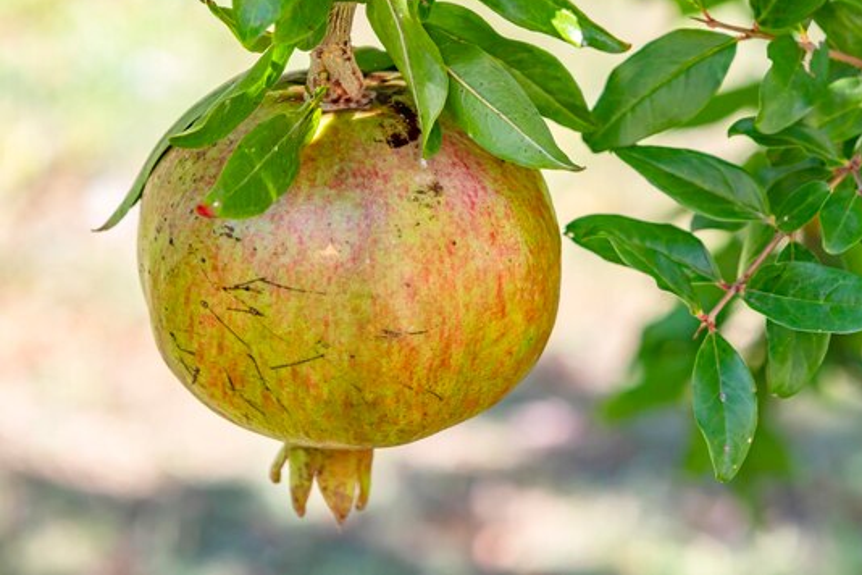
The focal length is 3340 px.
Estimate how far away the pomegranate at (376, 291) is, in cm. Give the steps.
Edges: (138, 267), (562, 267)
True size ≈ 7.8 cm
Apparent size = 562 - 138 = 424 px
Depth = focal length × true size / apparent size = 3340 × 7.8 / 424 = 61.4 cm
